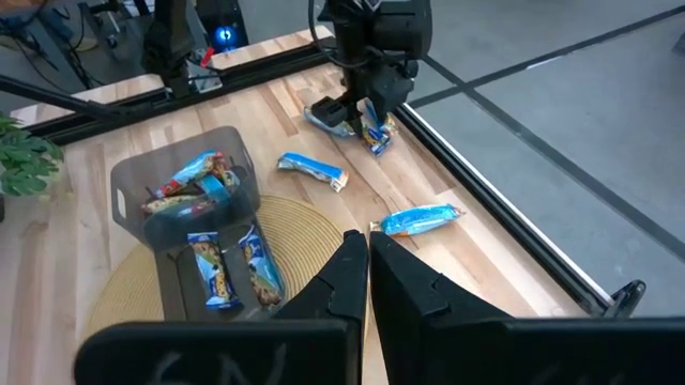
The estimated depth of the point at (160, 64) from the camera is 67.0cm.
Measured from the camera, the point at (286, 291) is 46.1cm away.
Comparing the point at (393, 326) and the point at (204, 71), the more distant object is the point at (204, 71).
